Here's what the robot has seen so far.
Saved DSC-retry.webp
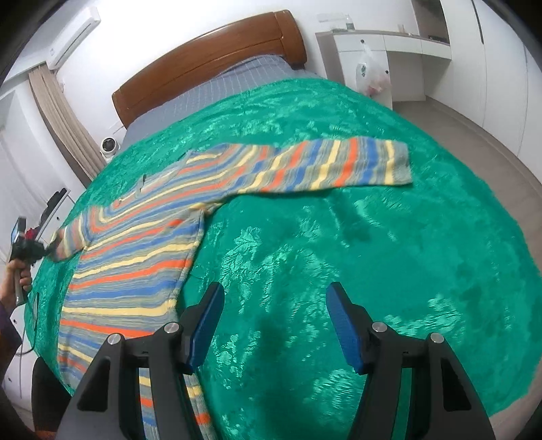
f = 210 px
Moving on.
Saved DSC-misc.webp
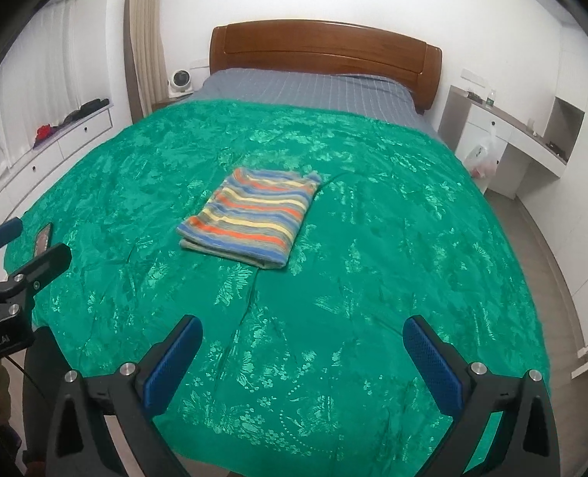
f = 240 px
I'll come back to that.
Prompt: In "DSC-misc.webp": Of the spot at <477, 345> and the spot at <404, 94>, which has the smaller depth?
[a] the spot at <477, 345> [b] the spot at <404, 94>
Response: a

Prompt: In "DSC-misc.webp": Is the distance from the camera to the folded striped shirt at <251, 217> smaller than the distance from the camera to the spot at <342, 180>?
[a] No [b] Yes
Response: b

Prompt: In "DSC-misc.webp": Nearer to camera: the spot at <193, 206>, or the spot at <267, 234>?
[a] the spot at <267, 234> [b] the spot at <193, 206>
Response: a

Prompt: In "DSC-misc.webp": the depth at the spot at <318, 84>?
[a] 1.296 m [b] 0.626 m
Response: a

